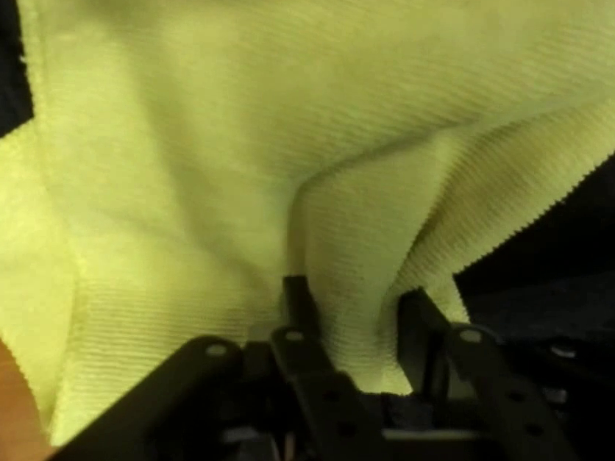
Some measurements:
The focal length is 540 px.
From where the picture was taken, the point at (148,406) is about 9.8 centimeters away.
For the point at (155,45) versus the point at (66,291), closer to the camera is the point at (155,45).
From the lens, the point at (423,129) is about 13.4 centimeters away.
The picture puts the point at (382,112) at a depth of 13.0 centimeters.
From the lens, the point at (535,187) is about 14.4 centimeters away.
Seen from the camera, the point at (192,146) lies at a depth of 13.8 centimeters.
